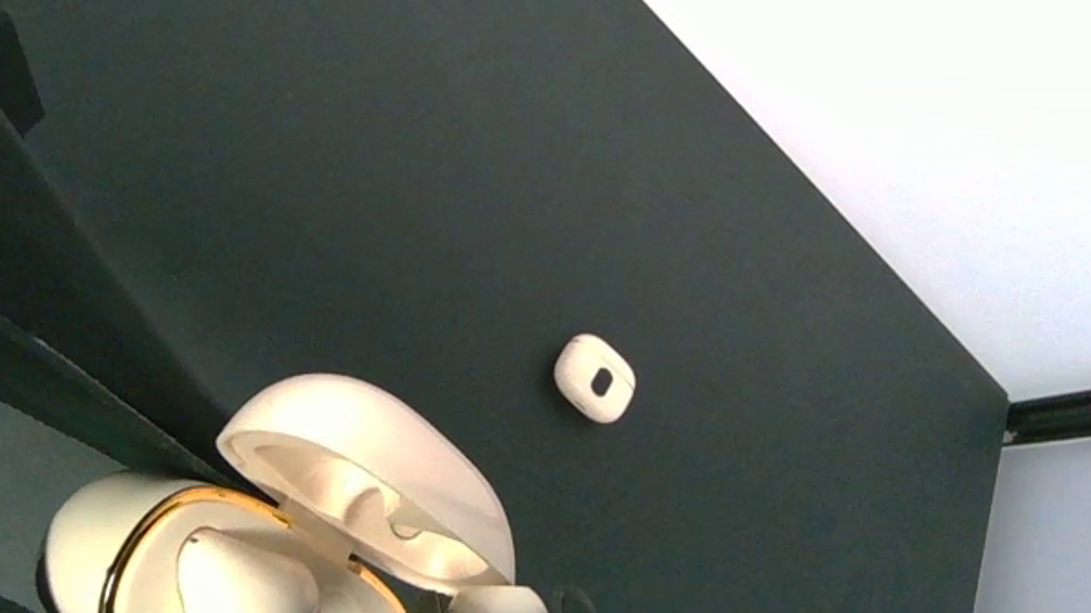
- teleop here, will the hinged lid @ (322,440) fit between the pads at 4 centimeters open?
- Yes
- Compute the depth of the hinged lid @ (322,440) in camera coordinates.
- I'd estimate 9.7 centimeters.
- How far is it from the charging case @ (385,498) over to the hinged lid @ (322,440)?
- I'd say 1.6 centimeters.
